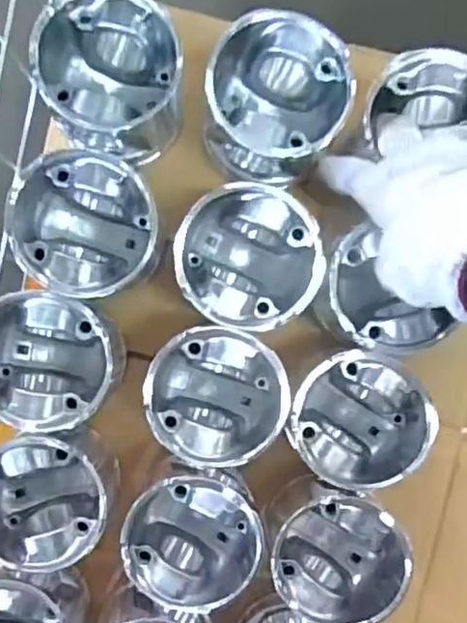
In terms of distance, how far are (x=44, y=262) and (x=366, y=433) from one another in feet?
0.852

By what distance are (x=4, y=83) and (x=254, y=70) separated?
0.165 m

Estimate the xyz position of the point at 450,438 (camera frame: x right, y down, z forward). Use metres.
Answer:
(0.175, 0.104, 0.507)

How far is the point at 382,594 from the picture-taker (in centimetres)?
42.6

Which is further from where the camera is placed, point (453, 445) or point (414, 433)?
point (453, 445)

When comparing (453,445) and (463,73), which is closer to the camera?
(463,73)

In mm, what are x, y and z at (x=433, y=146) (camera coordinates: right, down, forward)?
(119, -97, 391)

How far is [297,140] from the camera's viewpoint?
42.8cm

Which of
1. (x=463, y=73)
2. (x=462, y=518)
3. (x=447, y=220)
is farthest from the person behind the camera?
(x=462, y=518)

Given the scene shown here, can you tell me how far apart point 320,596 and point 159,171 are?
334 millimetres

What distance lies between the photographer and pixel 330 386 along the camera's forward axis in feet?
1.524

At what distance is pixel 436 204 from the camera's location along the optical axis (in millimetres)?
370

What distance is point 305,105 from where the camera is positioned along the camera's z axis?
0.467 meters

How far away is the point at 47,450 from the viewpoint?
42.0 centimetres

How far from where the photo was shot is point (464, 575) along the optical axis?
501 mm

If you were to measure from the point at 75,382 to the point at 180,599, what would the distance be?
0.169m

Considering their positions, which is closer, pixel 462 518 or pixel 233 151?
pixel 233 151

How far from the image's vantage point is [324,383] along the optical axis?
1.521 ft

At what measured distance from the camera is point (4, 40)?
0.387 metres

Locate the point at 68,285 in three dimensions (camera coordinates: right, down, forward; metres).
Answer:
(-0.106, -0.016, 0.407)

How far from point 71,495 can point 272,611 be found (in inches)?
6.86

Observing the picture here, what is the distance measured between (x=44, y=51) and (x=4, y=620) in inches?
15.72

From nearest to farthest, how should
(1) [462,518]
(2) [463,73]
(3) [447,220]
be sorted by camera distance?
(3) [447,220] → (2) [463,73] → (1) [462,518]
